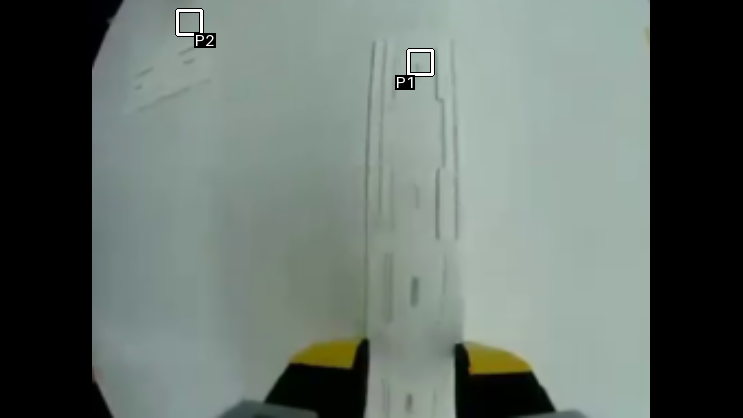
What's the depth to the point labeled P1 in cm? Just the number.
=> 12.8
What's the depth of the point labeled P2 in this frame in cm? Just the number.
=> 14.9
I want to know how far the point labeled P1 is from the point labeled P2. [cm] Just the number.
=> 17.5
